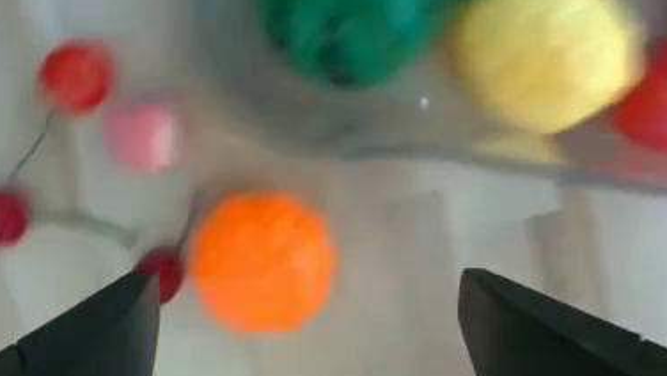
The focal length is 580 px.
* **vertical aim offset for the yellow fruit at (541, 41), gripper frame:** up 39 mm
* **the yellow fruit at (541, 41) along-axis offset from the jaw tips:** 75 mm
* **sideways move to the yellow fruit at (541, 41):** right 67 mm
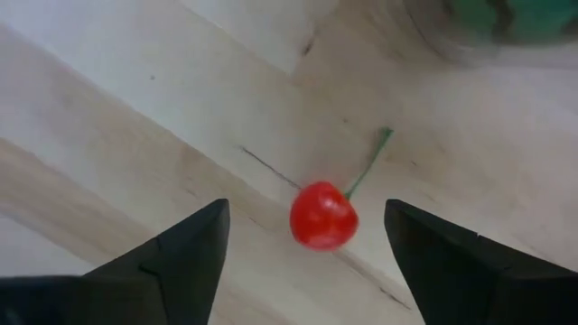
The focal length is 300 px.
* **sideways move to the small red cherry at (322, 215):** right 2 mm
